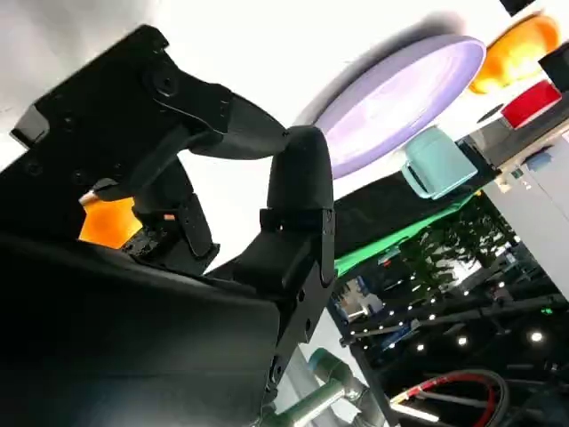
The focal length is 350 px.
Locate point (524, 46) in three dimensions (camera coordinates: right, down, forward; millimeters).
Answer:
(242, -172, 348)

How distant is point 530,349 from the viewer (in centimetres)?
397.2

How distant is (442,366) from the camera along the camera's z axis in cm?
446.3

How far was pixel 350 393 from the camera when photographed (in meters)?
1.270

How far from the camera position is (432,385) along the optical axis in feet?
14.576

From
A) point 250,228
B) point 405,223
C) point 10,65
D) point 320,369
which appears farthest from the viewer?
point 320,369

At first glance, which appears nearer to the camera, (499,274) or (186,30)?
(186,30)

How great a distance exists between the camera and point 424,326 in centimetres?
471.0

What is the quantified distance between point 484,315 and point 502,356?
49.1 centimetres

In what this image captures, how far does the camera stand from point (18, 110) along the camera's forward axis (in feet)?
0.521

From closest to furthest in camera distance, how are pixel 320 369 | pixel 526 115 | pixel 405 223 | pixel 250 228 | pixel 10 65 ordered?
1. pixel 10 65
2. pixel 250 228
3. pixel 526 115
4. pixel 405 223
5. pixel 320 369

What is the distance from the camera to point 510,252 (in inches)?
162.22

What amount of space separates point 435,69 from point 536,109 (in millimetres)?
507

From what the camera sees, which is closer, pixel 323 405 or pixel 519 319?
pixel 323 405

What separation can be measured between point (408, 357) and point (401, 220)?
14.245 feet

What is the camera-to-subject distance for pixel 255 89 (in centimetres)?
22.5

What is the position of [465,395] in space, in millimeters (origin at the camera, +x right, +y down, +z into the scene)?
(2190, 2172, 4189)

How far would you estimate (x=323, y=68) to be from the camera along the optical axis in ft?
0.787

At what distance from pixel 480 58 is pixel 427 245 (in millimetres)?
4263

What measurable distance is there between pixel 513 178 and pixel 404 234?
167.1cm

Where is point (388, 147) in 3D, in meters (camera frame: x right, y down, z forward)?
(0.125, -0.085, 0.424)

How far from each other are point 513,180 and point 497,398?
2734mm

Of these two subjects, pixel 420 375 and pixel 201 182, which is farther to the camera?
pixel 420 375
